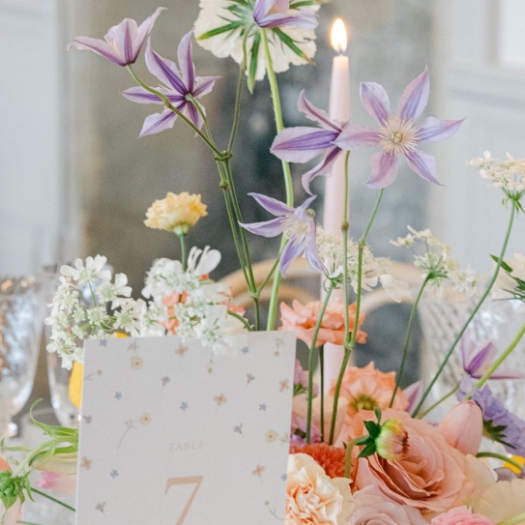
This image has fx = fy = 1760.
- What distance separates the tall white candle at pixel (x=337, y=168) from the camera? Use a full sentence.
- The tall white candle at pixel (x=337, y=168) has a depth from the camera of 115 centimeters.
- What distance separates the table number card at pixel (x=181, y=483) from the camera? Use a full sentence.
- The table number card at pixel (x=181, y=483) has a depth from the camera of 91 centimeters.
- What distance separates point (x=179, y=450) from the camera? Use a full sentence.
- Point (x=179, y=450) has a depth from the camera of 91 centimeters.
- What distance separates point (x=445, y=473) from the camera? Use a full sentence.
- Point (x=445, y=473) has a depth from the camera of 99 centimeters.
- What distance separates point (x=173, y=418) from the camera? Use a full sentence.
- Point (x=173, y=418) has a depth from the camera of 91 centimeters.
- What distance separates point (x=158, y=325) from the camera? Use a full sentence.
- Point (x=158, y=325) has a depth from the camera of 92 centimeters.
